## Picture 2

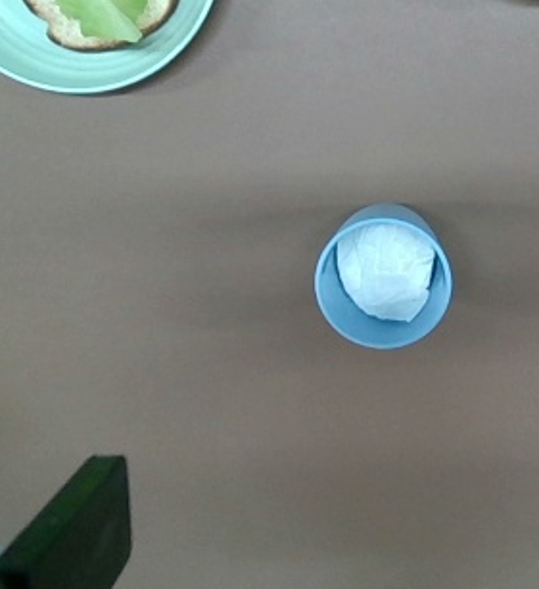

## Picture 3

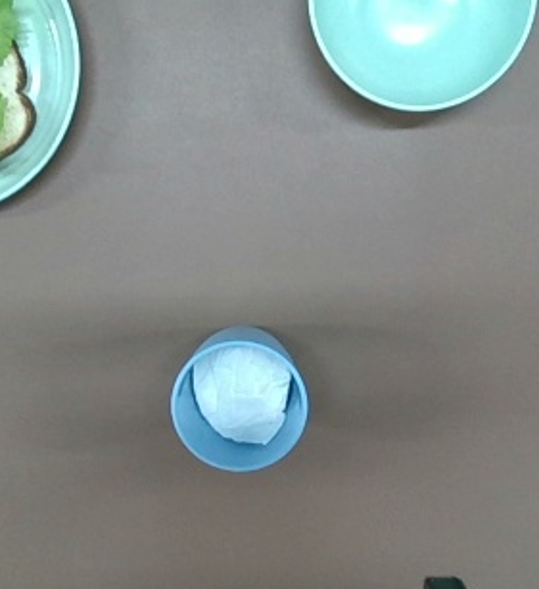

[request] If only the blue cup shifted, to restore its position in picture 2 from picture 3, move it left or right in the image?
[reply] Right.
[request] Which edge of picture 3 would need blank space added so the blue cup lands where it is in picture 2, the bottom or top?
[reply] Bottom.
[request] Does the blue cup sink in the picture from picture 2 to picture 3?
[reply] Yes.
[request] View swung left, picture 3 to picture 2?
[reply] Yes.
